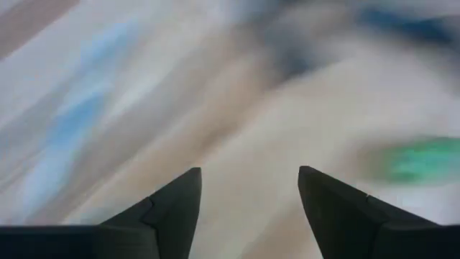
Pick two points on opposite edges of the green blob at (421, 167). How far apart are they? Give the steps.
Physical size ≈ 5.5 cm
Edge pixels: (421, 139), (421, 185)
Apparent size = 185 - 139 = 46 px
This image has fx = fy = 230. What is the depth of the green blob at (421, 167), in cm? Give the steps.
Depth = focal length × physical size / apparent size = 230 × 5.5 / 46 = 27.5 cm
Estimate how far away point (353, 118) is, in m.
0.269
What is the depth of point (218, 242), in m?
0.223
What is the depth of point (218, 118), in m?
0.233
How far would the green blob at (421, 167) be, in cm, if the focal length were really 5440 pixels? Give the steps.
Depth = focal length × physical size / apparent size = 5440 × 5.5 / 46 = 650.4 cm
